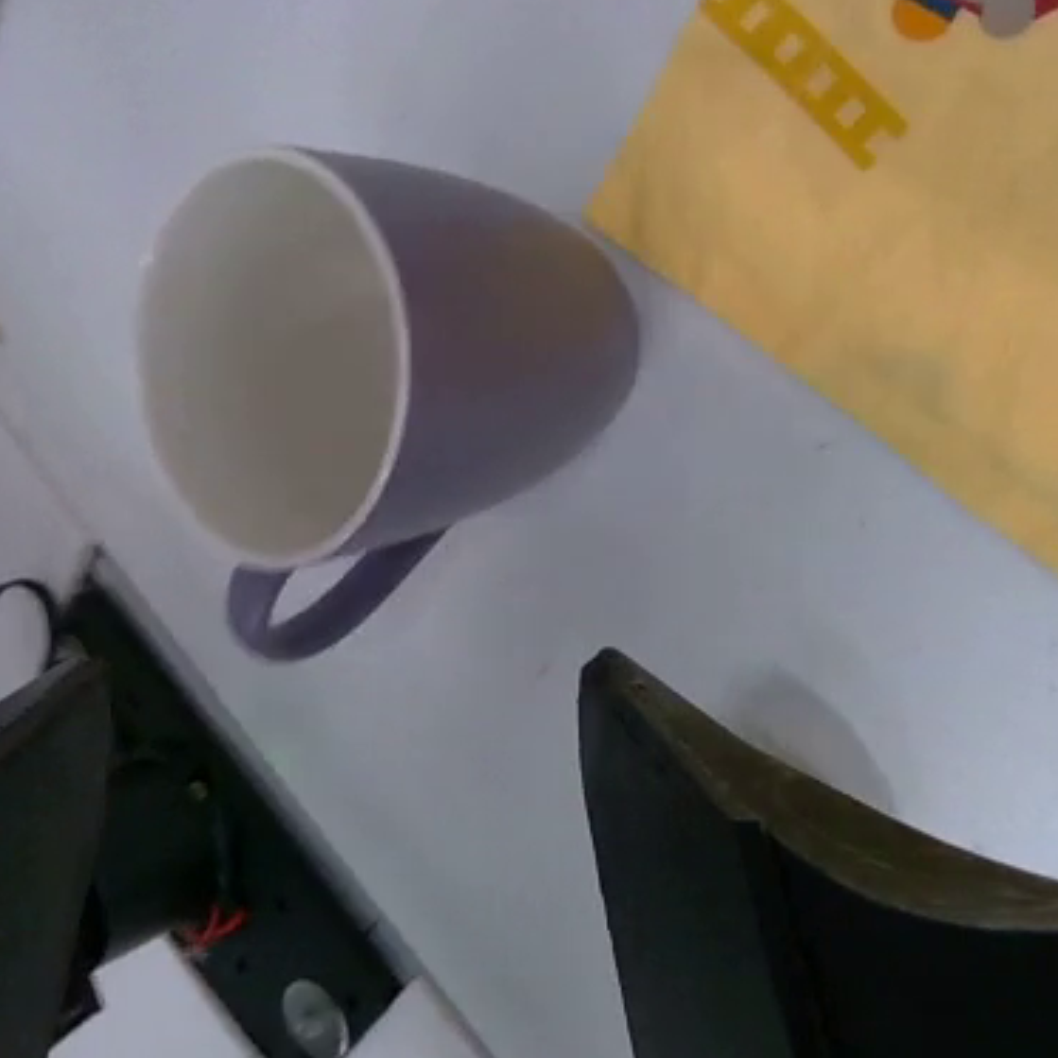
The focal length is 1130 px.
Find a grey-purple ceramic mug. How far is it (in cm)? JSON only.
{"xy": [367, 324], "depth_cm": 26.2}
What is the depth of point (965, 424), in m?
0.230
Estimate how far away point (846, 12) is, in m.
0.232
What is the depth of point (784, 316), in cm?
25.2
